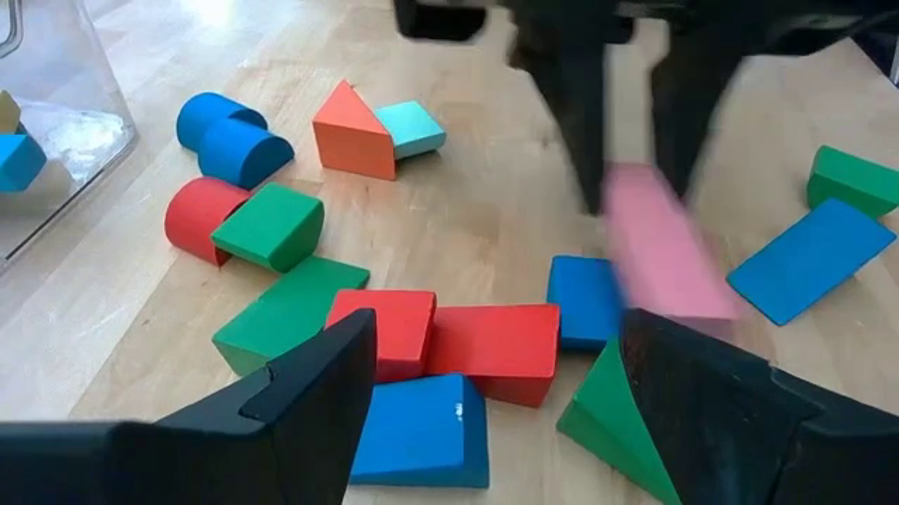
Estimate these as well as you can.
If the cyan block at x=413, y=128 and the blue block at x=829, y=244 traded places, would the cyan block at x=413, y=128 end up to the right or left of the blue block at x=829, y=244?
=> right
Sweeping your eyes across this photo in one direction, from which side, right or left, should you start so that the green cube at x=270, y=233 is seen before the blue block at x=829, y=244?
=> left
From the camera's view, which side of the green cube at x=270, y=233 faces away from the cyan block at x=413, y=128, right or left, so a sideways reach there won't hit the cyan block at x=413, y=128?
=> left
